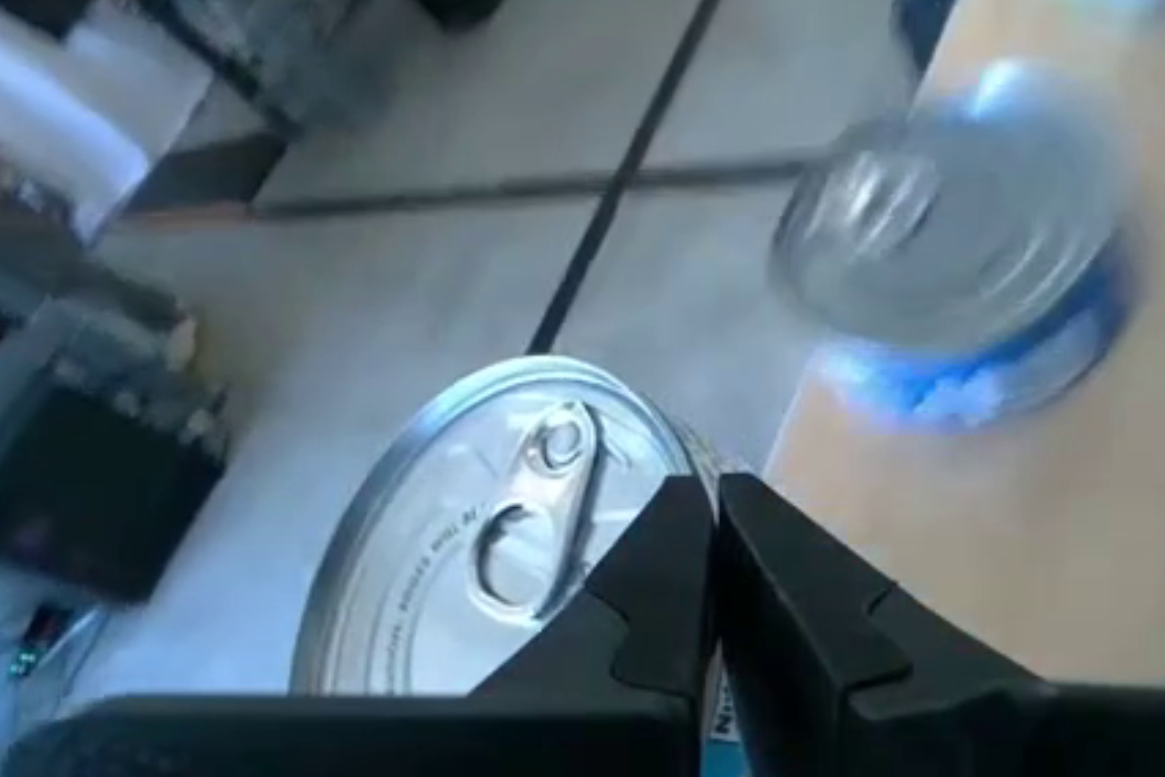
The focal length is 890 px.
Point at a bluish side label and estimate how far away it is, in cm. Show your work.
Position in the image: (936, 395)
Edges: (861, 404), (1130, 302)
Apparent size = √((1130 - 861)² + (404 - 302)²) = 288 px
Actual size ≈ 6.6 cm
Distance from the camera = focal length × actual size / apparent size = 890 × 6.6 / 288 = 20.4 cm
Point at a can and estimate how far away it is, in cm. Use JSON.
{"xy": [953, 247], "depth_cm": 20.8}
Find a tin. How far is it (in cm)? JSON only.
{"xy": [510, 485], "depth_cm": 13.1}
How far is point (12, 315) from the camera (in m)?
2.58
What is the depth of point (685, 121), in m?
2.19
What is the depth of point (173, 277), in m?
3.65
